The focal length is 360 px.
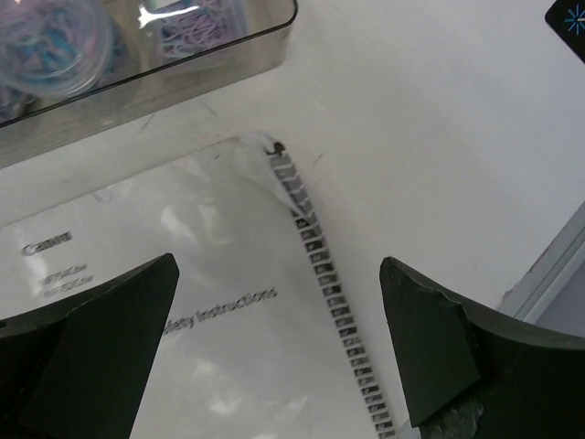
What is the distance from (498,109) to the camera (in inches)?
9.77

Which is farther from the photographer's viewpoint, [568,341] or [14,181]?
[14,181]

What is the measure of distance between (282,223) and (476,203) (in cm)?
13.9

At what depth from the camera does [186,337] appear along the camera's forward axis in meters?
0.237

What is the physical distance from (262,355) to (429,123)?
0.195m

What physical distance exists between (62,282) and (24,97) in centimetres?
11.5

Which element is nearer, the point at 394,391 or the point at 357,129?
the point at 357,129

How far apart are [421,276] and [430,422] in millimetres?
43

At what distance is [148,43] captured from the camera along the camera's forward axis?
0.553ft

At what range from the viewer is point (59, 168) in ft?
0.718

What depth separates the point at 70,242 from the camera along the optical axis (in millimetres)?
224

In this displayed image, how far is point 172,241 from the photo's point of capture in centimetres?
23.1

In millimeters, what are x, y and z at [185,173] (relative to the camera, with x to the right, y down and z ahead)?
(-68, -33, 227)

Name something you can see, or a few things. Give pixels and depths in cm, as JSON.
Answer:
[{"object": "binding", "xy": [320, 274], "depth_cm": 24.3}]

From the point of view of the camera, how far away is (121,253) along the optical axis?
228mm

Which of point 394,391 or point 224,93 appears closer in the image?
point 224,93

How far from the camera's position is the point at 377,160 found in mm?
241

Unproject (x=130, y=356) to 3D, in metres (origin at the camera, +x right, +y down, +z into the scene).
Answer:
(-0.050, 0.040, 0.108)
